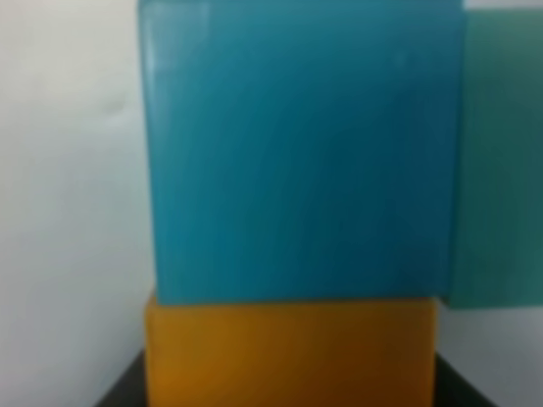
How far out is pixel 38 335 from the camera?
0.399 ft

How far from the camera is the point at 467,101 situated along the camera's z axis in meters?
0.09

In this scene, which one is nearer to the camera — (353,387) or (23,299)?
(353,387)

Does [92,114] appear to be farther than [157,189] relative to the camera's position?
Yes

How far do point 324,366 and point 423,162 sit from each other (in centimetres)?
3.4

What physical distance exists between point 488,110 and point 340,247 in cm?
3.0

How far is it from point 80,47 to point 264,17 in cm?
4.5

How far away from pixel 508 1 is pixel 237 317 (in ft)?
0.26

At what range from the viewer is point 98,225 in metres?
0.12

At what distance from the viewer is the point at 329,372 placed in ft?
0.31

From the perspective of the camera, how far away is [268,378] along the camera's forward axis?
9.5cm

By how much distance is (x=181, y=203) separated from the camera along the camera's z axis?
8.8 centimetres

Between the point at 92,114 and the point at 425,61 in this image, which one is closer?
the point at 425,61

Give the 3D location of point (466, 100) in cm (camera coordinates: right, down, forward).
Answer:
(2.9, -1.5, 9.2)

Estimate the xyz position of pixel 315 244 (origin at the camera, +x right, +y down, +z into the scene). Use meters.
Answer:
(0.007, 0.006, 0.091)

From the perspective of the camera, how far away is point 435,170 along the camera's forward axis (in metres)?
0.09

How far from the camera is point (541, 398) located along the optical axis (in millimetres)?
102

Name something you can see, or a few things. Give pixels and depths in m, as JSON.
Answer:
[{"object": "blue block", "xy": [299, 144], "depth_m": 0.087}, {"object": "orange block", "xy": [290, 378], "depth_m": 0.095}]
